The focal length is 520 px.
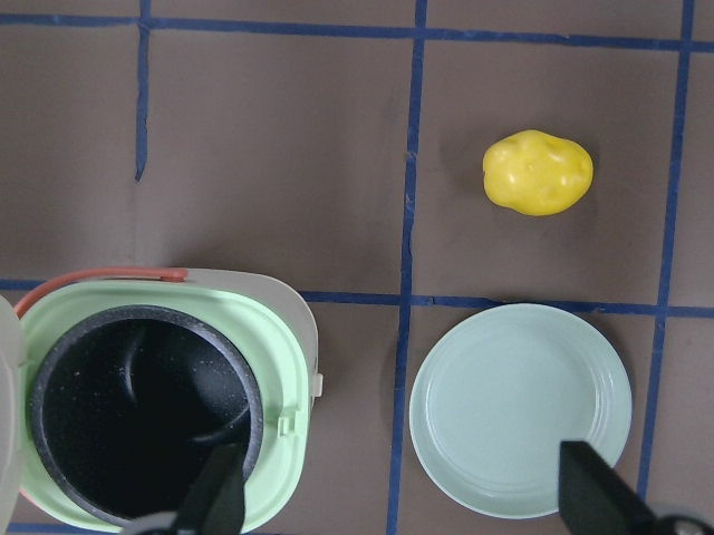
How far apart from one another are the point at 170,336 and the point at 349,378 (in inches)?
6.51

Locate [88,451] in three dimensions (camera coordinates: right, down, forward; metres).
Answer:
(-0.181, 0.123, 0.347)

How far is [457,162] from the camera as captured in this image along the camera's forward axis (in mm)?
467

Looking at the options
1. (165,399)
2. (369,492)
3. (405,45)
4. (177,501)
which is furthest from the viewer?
(369,492)

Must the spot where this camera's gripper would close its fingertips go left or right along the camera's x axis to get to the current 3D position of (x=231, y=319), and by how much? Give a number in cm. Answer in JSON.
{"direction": "left", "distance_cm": 8.8}

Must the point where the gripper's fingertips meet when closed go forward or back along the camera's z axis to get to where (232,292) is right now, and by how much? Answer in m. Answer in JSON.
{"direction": "forward", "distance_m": 0.153}

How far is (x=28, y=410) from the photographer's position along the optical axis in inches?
12.43

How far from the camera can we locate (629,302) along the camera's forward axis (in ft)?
1.57

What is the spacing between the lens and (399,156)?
0.47 meters

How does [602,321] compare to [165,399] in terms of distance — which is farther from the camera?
[602,321]

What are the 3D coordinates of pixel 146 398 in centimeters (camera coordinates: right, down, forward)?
(-17.4, 10.6, 42.4)

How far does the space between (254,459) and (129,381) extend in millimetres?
166

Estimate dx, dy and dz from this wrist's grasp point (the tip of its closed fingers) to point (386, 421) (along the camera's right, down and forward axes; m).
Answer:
(0.014, 0.086, 0.328)

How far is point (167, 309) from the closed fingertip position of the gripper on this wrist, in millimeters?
191

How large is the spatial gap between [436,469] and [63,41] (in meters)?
0.51

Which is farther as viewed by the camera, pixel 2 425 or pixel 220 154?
pixel 220 154

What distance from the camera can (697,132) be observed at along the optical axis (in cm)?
46.4

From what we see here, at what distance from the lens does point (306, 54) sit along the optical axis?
46.0 cm

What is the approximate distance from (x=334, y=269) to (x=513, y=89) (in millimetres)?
227

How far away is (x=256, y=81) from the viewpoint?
462mm

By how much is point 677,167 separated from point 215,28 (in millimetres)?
433

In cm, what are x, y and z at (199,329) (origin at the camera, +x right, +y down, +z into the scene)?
(-9.2, 3.5, 30.1)

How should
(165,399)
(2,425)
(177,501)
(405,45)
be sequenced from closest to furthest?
(2,425) < (177,501) < (165,399) < (405,45)

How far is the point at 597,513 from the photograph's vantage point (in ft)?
0.41

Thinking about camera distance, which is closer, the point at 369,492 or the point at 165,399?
the point at 165,399

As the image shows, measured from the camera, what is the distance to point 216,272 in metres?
0.43

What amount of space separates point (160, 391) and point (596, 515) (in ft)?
1.24
